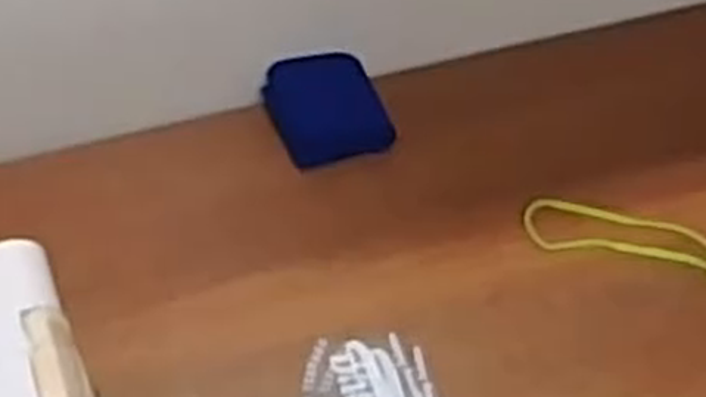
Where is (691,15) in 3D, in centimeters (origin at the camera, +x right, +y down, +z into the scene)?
(39.0, -20.9, 136.7)

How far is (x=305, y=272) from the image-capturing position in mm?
1092

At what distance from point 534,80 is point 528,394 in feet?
1.306

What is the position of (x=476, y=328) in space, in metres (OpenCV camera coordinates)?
(0.114, 0.120, 1.061)

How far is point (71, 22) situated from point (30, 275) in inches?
14.01

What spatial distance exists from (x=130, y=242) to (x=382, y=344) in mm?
268

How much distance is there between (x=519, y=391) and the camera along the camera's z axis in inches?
40.18

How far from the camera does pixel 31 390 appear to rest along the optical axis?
0.780m

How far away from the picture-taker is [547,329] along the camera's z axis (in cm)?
107.1

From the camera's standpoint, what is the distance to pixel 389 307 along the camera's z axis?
3.502ft

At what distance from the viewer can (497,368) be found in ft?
3.393

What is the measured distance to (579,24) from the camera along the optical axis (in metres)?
1.312

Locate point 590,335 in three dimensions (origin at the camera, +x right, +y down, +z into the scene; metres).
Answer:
(0.218, 0.127, 1.069)

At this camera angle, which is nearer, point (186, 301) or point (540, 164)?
point (186, 301)

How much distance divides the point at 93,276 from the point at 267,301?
6.57 inches

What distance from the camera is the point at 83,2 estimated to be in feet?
3.643

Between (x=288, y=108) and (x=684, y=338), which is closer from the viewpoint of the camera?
(x=684, y=338)

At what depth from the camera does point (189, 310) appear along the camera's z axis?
1054mm

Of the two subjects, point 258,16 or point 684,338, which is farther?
point 258,16

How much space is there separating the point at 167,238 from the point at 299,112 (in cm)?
18.9

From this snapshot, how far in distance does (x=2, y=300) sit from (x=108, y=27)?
39.7cm
